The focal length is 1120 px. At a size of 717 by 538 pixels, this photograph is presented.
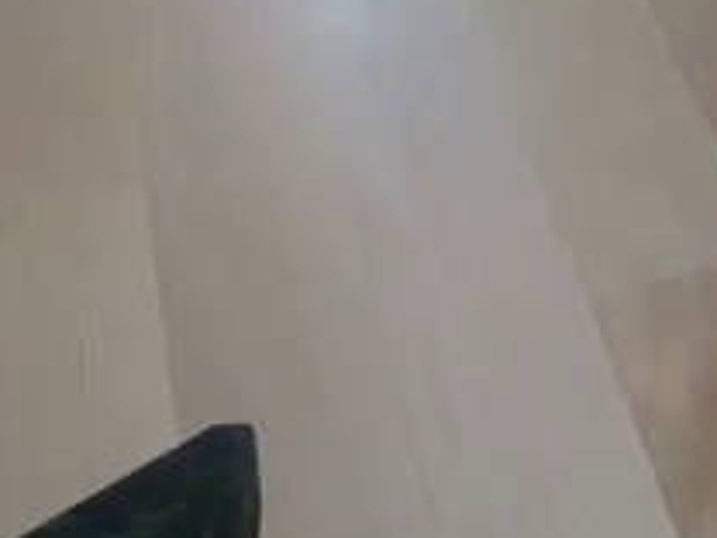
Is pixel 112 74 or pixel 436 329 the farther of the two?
pixel 112 74

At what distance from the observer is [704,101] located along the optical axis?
0.285 metres

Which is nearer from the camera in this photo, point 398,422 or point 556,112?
point 398,422

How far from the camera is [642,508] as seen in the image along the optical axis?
0.726 ft

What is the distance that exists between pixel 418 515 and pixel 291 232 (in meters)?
0.077

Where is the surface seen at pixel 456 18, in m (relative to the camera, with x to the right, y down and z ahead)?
(0.028, -0.068, 0.306)

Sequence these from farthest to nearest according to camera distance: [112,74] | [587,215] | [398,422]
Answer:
1. [112,74]
2. [587,215]
3. [398,422]

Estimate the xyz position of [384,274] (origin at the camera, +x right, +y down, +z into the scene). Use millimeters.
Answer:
(7, 1, 257)

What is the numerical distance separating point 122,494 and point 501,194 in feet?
0.630

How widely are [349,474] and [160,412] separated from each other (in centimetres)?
4.3

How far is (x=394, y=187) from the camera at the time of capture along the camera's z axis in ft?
0.894

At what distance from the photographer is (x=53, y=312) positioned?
0.835 ft

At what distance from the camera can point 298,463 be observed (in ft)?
0.756

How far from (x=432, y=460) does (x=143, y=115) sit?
120 millimetres

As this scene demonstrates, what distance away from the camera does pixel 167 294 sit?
0.841 feet

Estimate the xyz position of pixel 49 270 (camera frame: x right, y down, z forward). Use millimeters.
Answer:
(-69, 1, 261)

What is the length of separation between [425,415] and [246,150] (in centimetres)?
8.6

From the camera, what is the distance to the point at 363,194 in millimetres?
271

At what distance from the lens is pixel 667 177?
0.271m

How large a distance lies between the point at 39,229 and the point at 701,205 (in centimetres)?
15.8

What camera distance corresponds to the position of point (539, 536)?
21.9 cm

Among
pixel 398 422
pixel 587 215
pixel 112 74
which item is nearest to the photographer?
pixel 398 422
